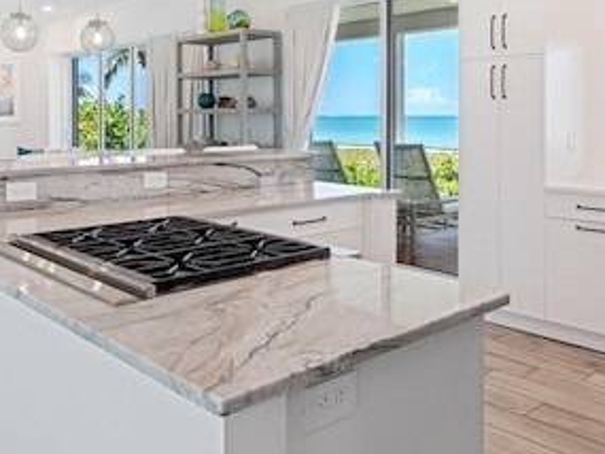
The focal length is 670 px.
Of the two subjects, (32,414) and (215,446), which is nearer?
(215,446)

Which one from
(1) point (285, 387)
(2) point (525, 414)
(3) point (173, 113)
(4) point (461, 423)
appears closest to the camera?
(1) point (285, 387)

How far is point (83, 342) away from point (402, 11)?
423 cm

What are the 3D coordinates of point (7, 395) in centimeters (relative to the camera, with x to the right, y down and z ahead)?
(-77, 43, 186)

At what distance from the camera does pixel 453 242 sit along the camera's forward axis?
498 cm

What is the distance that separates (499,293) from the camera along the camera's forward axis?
1.60 metres

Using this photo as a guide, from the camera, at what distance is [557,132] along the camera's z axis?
3.69 meters

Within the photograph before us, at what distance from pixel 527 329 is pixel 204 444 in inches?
127

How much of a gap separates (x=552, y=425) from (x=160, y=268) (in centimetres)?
193

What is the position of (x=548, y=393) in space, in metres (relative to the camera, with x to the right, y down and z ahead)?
(1.12, 0.74, 3.16)

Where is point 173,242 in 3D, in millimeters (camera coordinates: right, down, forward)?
(-386, 37, 2050)

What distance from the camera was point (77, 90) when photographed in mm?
9757

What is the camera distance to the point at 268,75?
6.18 m

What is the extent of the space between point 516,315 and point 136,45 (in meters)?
5.86

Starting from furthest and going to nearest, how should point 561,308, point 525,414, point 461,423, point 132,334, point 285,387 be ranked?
point 561,308 > point 525,414 > point 461,423 > point 132,334 > point 285,387

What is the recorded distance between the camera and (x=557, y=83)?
3.64 m

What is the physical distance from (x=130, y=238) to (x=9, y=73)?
939 centimetres

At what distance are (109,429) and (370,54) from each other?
444cm

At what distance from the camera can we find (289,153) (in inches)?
152

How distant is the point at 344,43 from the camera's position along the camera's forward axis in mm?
5544

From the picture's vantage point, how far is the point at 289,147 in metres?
6.02

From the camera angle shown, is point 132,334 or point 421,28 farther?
point 421,28

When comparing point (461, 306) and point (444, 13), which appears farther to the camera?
point (444, 13)
